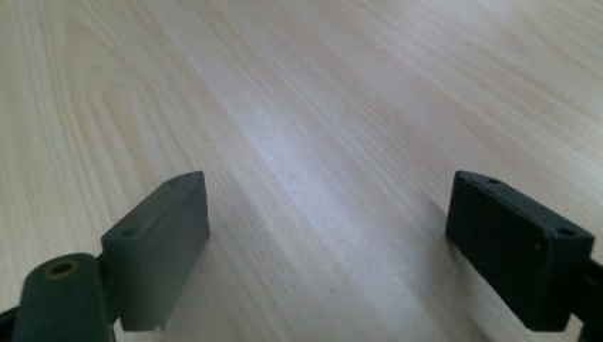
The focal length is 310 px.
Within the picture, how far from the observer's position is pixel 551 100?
0.130 metres

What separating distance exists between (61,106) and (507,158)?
18.1 centimetres

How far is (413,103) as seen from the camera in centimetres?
12.9

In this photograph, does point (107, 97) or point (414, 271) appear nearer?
point (414, 271)

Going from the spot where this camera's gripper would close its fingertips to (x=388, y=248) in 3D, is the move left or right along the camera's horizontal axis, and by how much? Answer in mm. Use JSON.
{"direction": "right", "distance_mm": 20}

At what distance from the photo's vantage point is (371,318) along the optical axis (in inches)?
3.56

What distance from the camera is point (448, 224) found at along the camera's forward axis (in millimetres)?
102

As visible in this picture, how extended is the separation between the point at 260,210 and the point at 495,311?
7.8 centimetres

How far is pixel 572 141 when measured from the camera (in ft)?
0.392

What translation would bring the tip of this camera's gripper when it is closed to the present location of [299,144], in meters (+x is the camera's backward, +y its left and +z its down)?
(-0.007, 0.009, -0.017)

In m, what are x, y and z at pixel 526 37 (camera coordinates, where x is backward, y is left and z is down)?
(-0.148, -0.109, -0.064)

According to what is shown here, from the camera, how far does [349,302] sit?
0.093 meters

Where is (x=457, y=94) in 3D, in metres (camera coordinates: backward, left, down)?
(-0.131, -0.067, -0.032)

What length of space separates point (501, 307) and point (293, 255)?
0.064 meters

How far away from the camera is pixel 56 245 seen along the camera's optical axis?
101mm

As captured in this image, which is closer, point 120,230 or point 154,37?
point 120,230

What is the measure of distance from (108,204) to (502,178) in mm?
142

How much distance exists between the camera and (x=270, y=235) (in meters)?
0.102

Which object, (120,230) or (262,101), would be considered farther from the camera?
(262,101)

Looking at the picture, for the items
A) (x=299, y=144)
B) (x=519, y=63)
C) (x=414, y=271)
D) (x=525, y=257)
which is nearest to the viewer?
(x=525, y=257)

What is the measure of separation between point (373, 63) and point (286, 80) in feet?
0.133

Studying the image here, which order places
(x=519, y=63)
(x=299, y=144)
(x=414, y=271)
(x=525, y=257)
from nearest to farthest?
1. (x=525, y=257)
2. (x=414, y=271)
3. (x=299, y=144)
4. (x=519, y=63)

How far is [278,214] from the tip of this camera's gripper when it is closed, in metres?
0.020

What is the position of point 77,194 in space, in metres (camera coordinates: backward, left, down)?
(-0.110, 0.080, 0.009)

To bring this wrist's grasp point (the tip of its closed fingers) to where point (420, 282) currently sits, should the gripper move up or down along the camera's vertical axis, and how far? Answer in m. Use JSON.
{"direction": "down", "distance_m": 0.028}

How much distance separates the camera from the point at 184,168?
0.377ft
